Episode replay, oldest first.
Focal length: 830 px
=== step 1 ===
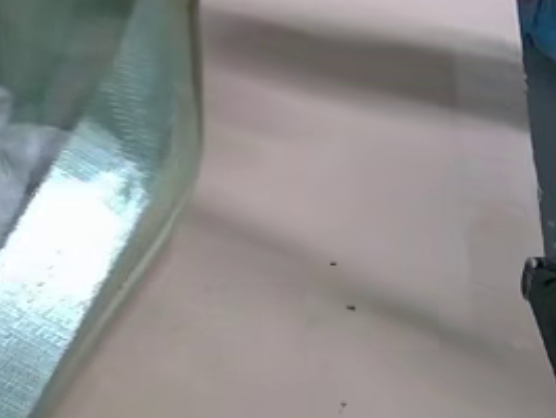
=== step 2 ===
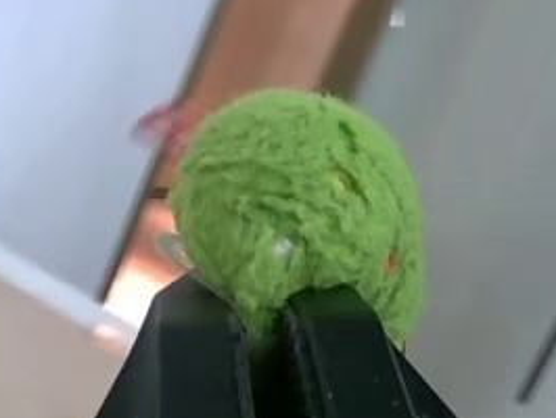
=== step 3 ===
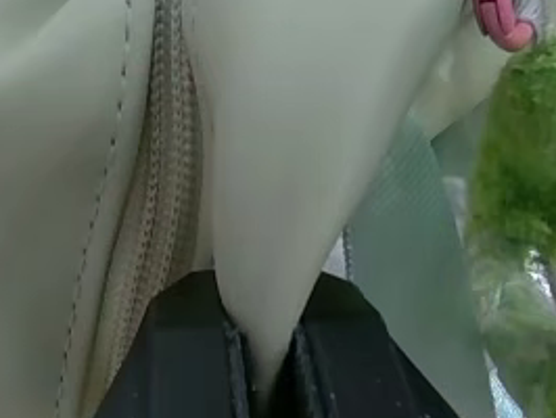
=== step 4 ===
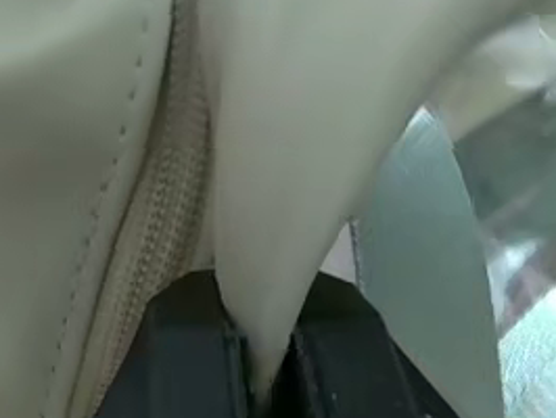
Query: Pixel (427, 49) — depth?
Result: 0.083m
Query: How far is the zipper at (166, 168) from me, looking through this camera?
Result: 0.098m
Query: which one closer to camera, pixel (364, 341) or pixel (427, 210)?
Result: pixel (364, 341)
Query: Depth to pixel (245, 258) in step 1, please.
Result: 0.282m
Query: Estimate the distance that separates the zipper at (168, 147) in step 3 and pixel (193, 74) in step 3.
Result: 0.009m
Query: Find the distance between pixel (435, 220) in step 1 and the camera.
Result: 0.312m
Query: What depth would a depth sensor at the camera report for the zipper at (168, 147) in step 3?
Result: 0.099m
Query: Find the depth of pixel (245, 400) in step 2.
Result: 0.068m
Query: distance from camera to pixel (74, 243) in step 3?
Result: 0.105m
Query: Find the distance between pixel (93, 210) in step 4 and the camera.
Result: 0.100m
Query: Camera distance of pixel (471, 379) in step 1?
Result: 0.254m
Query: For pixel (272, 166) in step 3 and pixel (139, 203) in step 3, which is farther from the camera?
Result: pixel (139, 203) in step 3
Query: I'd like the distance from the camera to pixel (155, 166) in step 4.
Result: 0.098m
